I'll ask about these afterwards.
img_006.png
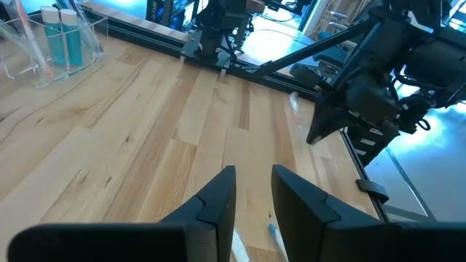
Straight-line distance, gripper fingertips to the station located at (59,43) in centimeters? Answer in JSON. {"estimate_cm": 44.2}
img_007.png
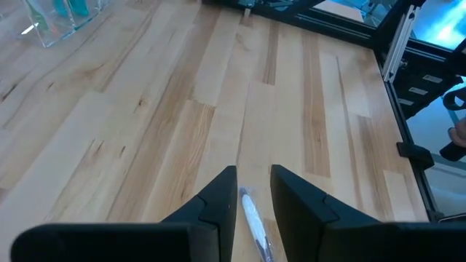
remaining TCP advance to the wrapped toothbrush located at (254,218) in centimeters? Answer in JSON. {"estimate_cm": 11.9}
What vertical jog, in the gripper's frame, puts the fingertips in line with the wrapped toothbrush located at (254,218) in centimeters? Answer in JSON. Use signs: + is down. {"down_cm": 12.4}
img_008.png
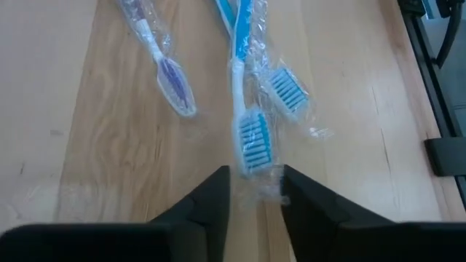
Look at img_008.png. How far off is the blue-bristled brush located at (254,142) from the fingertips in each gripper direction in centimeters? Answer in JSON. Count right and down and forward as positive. {"right_cm": -0.2, "down_cm": -1.6, "forward_cm": -0.1}
